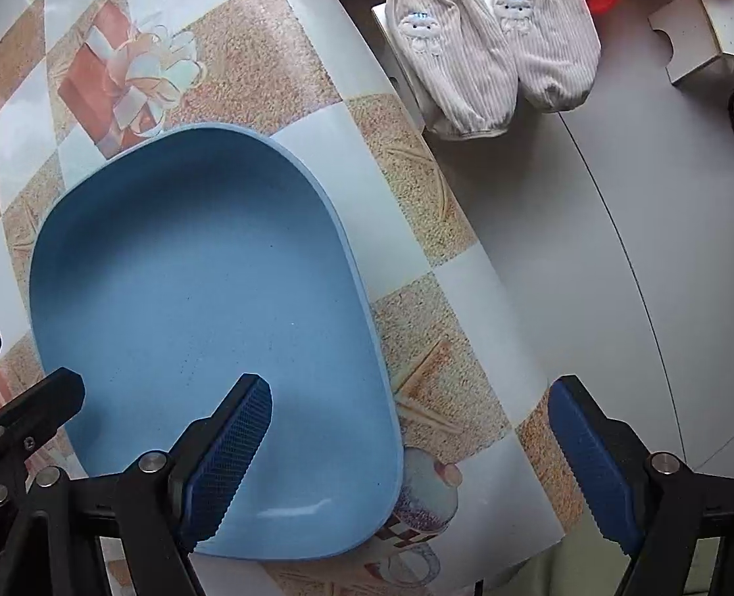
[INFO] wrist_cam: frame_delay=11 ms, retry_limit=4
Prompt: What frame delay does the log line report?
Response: The log line reports a frame delay of 11 ms.

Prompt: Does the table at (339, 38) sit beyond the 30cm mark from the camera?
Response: no

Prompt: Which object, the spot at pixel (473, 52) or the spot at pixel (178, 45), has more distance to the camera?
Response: the spot at pixel (473, 52)

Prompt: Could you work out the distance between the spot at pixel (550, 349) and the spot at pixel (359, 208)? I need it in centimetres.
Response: 61.9cm

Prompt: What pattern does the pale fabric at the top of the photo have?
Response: Thin stripes with small embroidered figures

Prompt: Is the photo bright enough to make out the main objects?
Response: Yes, the light is soft but the main objects are clear to see.

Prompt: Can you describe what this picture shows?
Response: An empty blue tray or shallow bowl sits on a table with a printed cover, with dark gripper fingers at the bottom and a pair of pale fabric items near the top.

